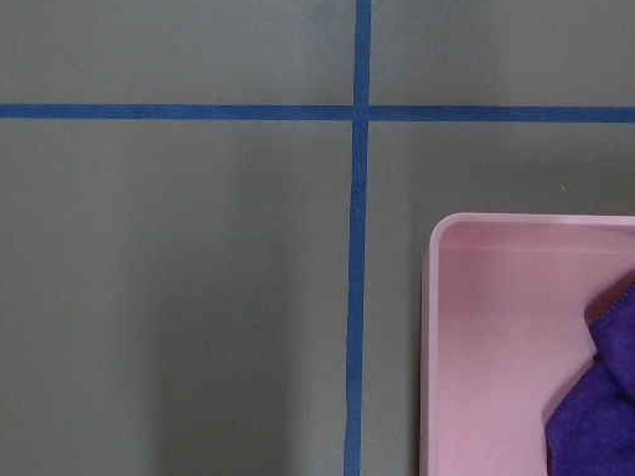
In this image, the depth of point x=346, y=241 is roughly three hundred sixty-three millimetres.
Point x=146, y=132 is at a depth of three hundred seventy-five millimetres.
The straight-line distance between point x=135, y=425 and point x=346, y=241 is one hundred seventy-eight millimetres.
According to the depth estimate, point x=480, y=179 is three hundred sixty millimetres from the camera.
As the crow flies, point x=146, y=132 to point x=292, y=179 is one hundred one millimetres.
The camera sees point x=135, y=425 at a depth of three hundred sixty-five millimetres.
